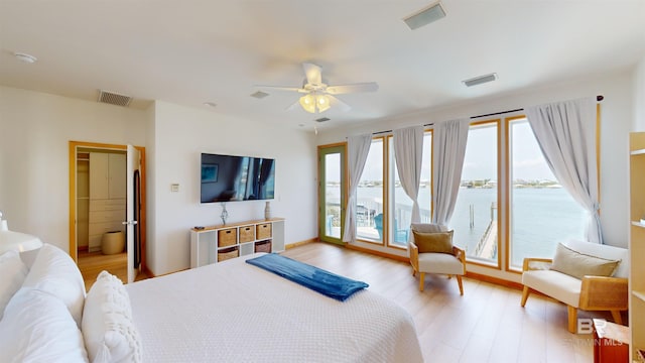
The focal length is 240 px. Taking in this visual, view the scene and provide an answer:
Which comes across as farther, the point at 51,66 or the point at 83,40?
the point at 51,66

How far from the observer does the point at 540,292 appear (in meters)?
2.71

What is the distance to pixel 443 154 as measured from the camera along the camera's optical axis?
3.73m

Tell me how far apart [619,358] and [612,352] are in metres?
0.06

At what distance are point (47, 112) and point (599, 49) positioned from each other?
6.14m

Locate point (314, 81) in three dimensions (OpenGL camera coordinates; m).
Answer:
(-0.07, 0.96, -2.27)

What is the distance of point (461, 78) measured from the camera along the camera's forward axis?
8.86 ft

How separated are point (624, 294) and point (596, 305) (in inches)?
9.9

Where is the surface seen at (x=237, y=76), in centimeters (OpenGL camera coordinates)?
(-95, 117, -264)

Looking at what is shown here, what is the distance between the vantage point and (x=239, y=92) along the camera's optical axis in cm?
312

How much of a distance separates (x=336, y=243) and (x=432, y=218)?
2.25 m

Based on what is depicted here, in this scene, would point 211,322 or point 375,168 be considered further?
point 375,168

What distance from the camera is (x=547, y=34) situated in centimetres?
190

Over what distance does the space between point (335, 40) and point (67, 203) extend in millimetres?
4085

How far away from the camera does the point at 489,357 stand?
1.93 meters

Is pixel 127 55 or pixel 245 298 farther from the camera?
pixel 127 55

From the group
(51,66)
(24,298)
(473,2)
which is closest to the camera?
(24,298)

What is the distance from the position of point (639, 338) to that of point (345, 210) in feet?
13.2

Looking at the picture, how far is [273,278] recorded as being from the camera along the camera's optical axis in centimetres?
190

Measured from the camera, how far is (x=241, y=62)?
233 cm

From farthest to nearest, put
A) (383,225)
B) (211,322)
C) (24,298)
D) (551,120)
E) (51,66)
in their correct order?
(383,225) → (551,120) → (51,66) → (211,322) → (24,298)

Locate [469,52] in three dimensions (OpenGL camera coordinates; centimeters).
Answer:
(134, 118, -217)

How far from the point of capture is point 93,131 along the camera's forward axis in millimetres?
3412
